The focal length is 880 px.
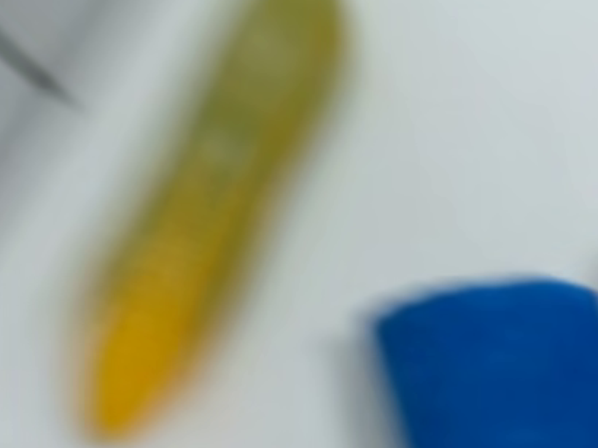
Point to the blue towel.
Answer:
[509, 413]

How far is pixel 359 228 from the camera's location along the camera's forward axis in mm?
318

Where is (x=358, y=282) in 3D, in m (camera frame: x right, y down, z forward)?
(0.021, 0.020, 0.310)

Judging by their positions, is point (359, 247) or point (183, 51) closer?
point (359, 247)

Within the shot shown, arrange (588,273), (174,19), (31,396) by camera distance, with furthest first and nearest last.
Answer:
(174,19)
(31,396)
(588,273)

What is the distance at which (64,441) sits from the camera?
32.0 centimetres

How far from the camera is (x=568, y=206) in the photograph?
11.78 inches

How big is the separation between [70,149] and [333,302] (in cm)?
14.9

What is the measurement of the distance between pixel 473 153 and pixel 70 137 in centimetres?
17.8

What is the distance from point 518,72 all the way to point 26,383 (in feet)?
0.712

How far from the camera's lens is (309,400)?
0.974ft

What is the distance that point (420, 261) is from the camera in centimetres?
30.7

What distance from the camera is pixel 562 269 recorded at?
0.292m

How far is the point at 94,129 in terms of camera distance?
39.1 centimetres

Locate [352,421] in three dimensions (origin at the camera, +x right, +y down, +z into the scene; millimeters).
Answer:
(18, 65, 291)

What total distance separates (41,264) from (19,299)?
0.016m

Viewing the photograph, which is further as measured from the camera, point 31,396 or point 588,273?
point 31,396

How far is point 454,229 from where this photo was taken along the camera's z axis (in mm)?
308

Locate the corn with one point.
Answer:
[213,194]
